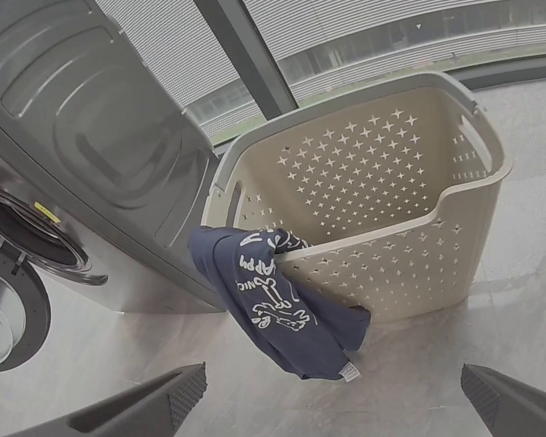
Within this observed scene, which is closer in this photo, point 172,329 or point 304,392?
point 304,392

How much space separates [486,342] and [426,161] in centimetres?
35.3

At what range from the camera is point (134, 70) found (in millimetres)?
561

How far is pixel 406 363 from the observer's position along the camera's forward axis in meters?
0.422

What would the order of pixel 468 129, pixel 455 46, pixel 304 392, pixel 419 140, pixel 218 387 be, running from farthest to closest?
pixel 455 46 > pixel 218 387 > pixel 304 392 > pixel 419 140 > pixel 468 129

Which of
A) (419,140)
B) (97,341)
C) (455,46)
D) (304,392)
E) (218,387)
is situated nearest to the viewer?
(419,140)

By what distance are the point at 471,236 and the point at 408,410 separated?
339 millimetres

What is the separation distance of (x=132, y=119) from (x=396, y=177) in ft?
1.823

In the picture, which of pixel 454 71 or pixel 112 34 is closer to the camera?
pixel 112 34

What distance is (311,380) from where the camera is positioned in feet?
1.636

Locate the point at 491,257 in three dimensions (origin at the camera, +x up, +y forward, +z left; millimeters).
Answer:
(-78, 439, -438)

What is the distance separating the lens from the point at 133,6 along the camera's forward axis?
796 mm

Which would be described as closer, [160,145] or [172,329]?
[160,145]

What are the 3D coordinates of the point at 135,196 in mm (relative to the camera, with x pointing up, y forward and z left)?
(45, 530, 273)

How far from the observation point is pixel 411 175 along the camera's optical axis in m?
0.484

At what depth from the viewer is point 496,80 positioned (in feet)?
2.308

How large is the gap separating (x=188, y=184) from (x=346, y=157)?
0.386 meters

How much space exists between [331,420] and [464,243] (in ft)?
1.339

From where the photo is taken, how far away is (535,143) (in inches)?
20.34

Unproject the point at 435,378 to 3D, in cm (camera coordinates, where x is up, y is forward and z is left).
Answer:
(-28.4, 37.9, -27.4)

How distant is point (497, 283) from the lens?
40.6 centimetres

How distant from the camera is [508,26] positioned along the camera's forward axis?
603 mm

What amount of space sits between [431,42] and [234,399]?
1215mm
